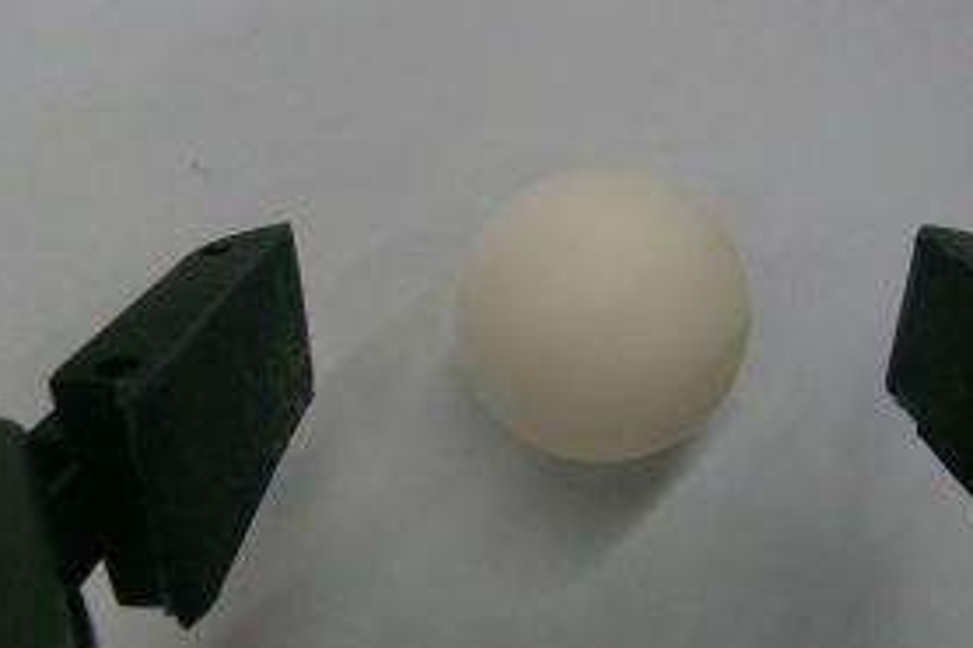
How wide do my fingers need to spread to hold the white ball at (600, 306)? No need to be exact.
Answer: ~4 cm.
